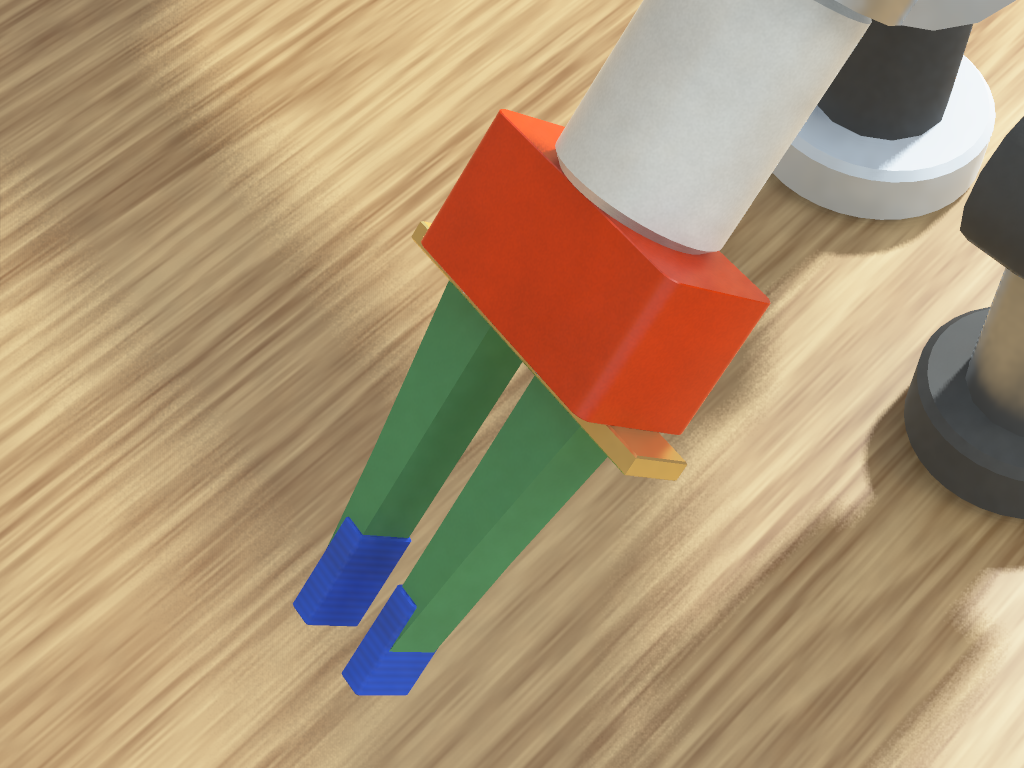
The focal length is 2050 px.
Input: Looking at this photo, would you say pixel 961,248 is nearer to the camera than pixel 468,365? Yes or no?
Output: no
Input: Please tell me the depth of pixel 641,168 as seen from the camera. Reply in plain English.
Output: 48.1 cm or so.
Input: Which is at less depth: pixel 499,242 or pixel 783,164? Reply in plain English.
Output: It's pixel 499,242.
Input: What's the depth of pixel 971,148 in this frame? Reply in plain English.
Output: About 102.6 cm from the camera.
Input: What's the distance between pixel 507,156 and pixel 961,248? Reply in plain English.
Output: Roughly 56.7 cm in a straight line.
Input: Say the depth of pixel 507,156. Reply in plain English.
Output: Pixel 507,156 sits about 51.1 cm away.
